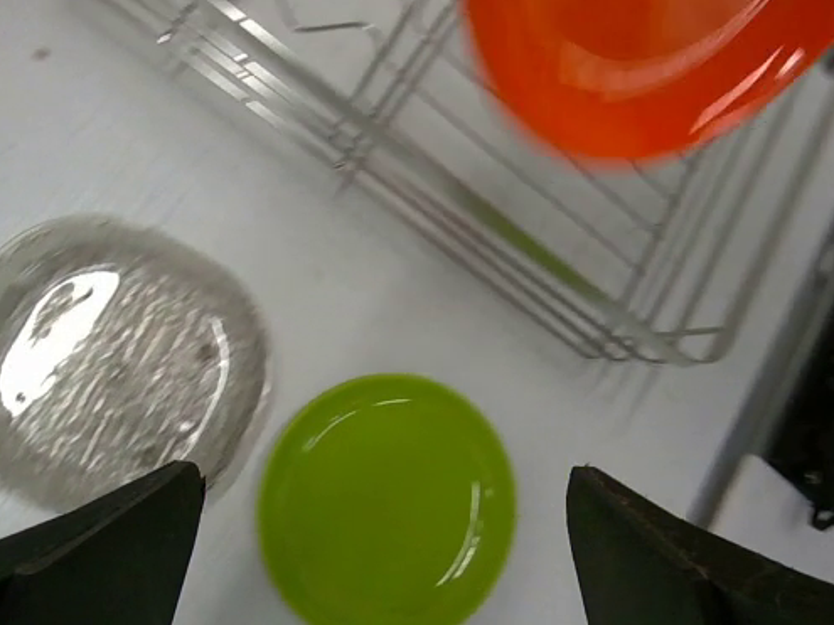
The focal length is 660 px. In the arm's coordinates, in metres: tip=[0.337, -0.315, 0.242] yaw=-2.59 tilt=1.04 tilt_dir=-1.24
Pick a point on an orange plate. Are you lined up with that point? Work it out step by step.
Orange plate: at (630, 78)
Where the gripper would land if lowered vertically: (253, 481)
Offset right in the picture ~ 0.090 m
Offset up in the picture ~ 0.130 m
Picture right, in the arm's axes = (cos(yaw), sin(yaw)) = (cos(-2.59), sin(-2.59)) = (-0.852, -0.524)
Picture up, in the arm's axes = (-sin(yaw), cos(yaw)) = (0.524, -0.852)
Move = offset right * picture right + offset up * picture up = 0.090 * (-0.852, -0.524) + 0.130 * (0.524, -0.852) = (-0.009, -0.158) m
New position = tip + move = (0.337, -0.315) + (-0.009, -0.158) = (0.328, -0.473) m
Distance to move = sqrt((-0.009)**2 + (-0.158)**2) = 0.158 m
Lined up (within 0.02 m)? 0.158 >= 0.02, so no
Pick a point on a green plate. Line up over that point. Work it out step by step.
Green plate: at (388, 482)
Where the gripper would land if lowered vertically: (253, 481)
Offset right in the picture ~ 0.075 m
Offset up in the picture ~ 0.000 m
Picture right, in the arm's axes = (cos(yaw), sin(yaw)) = (cos(-2.59), sin(-2.59)) = (-0.852, -0.524)
Picture up, in the arm's axes = (-sin(yaw), cos(yaw)) = (0.524, -0.852)
Move = offset right * picture right + offset up * picture up = 0.075 * (-0.852, -0.524) + 0.000 * (0.524, -0.852) = (-0.064, -0.039) m
New position = tip + move = (0.337, -0.315) + (-0.064, -0.039) = (0.273, -0.354) m
Distance to move = sqrt((-0.064)**2 + (-0.039)**2) = 0.075 m
Already lined up (within 0.02 m)? 0.075 >= 0.02, so no
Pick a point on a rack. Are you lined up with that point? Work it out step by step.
Rack: at (627, 260)
Where the gripper would land if lowered vertically: (253, 481)
Offset right in the picture ~ 0.247 m
Offset up in the picture ~ 0.152 m
Picture right, in the arm's axes = (cos(yaw), sin(yaw)) = (cos(-2.59), sin(-2.59)) = (-0.852, -0.524)
Picture up, in the arm's axes = (-sin(yaw), cos(yaw)) = (0.524, -0.852)
Move = offset right * picture right + offset up * picture up = 0.247 * (-0.852, -0.524) + 0.152 * (0.524, -0.852) = (-0.131, -0.259) m
New position = tip + move = (0.337, -0.315) + (-0.131, -0.259) = (0.206, -0.574) m
Distance to move = sqrt((-0.131)**2 + (-0.259)**2) = 0.290 m
Lined up (within 0.02 m)? 0.290 >= 0.02, so no
